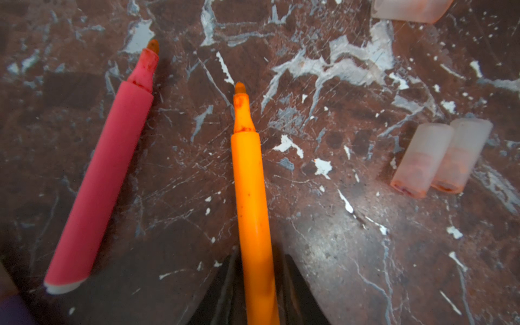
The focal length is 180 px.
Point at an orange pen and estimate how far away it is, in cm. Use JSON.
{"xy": [248, 168], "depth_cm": 8.5}
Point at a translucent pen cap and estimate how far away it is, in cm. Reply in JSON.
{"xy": [425, 152], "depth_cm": 9.2}
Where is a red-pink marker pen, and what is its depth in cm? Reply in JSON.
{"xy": [91, 212], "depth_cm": 8.6}
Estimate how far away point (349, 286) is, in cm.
9.9
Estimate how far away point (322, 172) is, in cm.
10.2
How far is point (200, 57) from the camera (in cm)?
10.4
